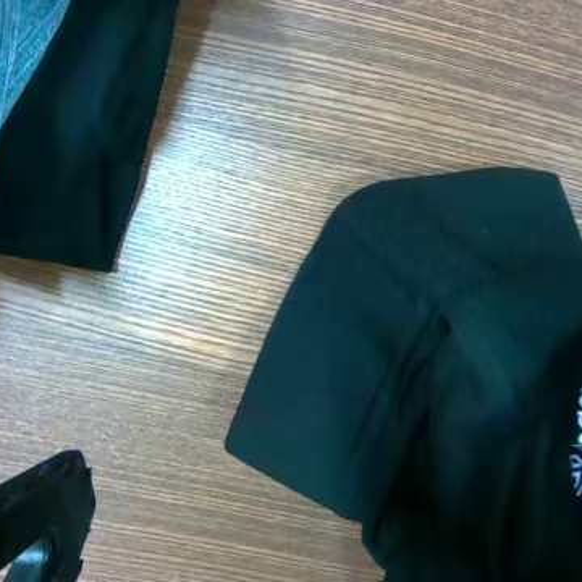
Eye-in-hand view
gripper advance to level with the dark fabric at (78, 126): 0.126 m
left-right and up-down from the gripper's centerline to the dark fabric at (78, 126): left 0.098 m, up 0.043 m
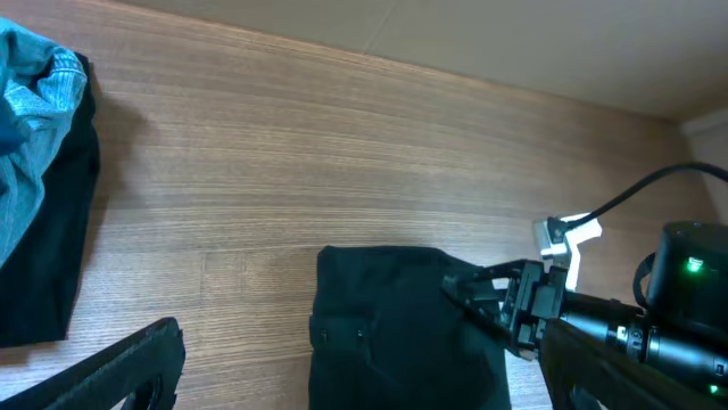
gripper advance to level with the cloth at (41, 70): 0.217 m
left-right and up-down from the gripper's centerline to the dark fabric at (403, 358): right 0.041 m, down 0.242 m
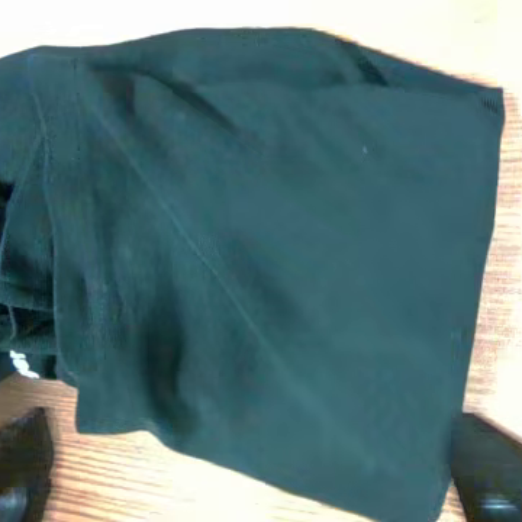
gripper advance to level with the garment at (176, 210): 0.124 m
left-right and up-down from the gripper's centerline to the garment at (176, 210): left 0.038 m, up 0.005 m
